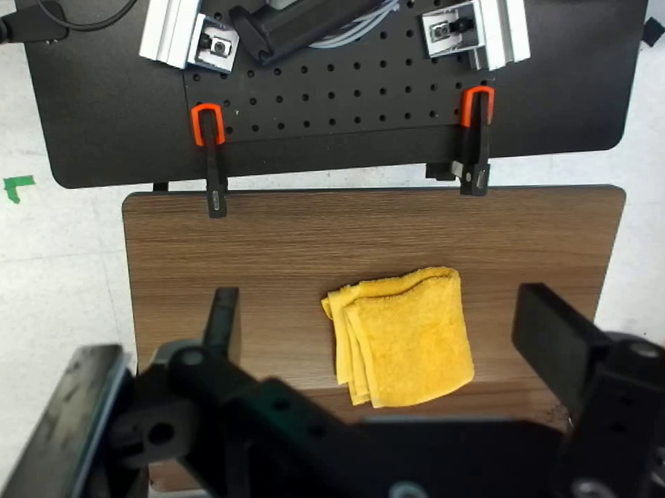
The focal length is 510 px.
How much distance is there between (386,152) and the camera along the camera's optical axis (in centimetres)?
54.5

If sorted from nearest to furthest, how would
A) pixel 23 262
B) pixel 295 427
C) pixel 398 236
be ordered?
1. pixel 295 427
2. pixel 398 236
3. pixel 23 262

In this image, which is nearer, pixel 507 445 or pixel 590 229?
pixel 507 445

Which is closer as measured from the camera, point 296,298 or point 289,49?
point 289,49

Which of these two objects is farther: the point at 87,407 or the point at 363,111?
the point at 363,111

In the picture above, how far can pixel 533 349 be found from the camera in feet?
0.51

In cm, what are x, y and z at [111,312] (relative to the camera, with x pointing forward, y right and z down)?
(135.4, -60.6, 17.4)

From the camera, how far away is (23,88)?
1115 mm

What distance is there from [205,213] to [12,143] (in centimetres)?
84.4

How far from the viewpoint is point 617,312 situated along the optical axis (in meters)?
1.57

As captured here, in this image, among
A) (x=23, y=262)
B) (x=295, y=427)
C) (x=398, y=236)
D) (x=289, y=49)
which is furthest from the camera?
(x=23, y=262)

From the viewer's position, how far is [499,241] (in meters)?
0.68

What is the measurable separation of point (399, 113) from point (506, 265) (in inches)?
11.40

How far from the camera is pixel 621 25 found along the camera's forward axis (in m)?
0.55

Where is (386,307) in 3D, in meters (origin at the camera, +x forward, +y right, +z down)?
(0.657, 0.069, 0.075)

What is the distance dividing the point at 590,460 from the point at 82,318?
4.806 feet

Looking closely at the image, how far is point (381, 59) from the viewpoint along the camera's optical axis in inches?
19.64

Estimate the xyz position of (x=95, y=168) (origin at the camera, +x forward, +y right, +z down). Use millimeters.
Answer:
(495, -238, -81)

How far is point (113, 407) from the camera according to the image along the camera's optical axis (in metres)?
0.10

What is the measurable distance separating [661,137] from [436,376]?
109.6 cm

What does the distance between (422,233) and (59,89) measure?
0.44m

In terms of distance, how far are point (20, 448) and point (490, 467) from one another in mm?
1778

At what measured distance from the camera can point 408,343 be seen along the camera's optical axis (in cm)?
68.0
